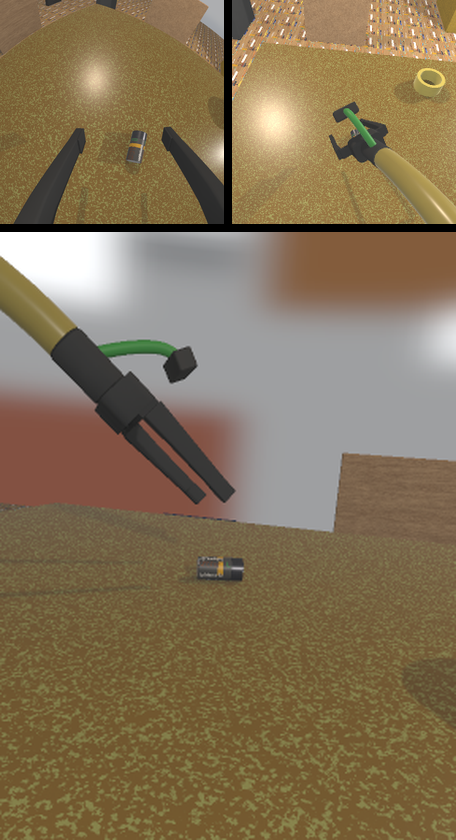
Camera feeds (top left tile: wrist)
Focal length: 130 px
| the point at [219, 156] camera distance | 23.5 centimetres |
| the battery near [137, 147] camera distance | 19.7 centimetres |
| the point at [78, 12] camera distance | 39.2 centimetres |
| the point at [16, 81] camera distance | 24.1 centimetres |
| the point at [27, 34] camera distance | 129.9 centimetres |
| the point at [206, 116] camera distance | 27.5 centimetres |
